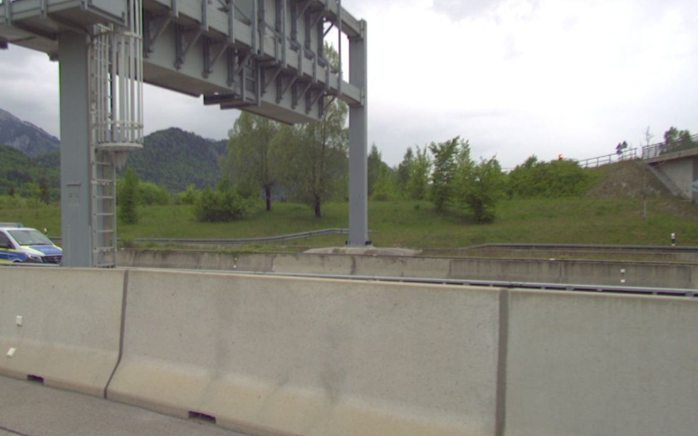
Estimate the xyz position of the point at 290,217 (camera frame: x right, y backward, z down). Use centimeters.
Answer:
(-549, -5631, -7)

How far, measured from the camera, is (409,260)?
22.5 m

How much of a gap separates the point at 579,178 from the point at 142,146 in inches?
2326

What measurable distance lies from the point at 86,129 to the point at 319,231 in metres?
39.2

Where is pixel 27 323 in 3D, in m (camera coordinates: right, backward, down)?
(-3.47, -6.20, 1.11)

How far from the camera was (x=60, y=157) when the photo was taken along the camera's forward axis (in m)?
9.87

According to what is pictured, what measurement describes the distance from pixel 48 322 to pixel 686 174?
6154cm

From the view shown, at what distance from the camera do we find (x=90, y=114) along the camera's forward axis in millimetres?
9627

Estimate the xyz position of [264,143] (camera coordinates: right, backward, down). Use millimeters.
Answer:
(-7913, -56173, -6732)

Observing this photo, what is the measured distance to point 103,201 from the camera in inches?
392

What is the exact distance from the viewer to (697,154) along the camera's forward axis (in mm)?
55951

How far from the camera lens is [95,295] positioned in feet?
18.6

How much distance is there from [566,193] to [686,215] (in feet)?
35.3

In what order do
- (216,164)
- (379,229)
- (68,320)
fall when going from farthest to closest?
(216,164) > (379,229) > (68,320)

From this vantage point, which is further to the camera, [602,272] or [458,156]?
[458,156]

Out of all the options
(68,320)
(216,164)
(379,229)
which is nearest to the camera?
(68,320)

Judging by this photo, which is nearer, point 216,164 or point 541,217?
point 541,217

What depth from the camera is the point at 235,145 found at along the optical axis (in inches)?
2309

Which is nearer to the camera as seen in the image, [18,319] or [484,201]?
[18,319]

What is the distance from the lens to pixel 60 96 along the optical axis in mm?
9852

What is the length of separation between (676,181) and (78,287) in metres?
62.7

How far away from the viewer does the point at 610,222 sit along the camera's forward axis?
45.8 metres

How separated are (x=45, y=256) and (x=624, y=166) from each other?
188 feet
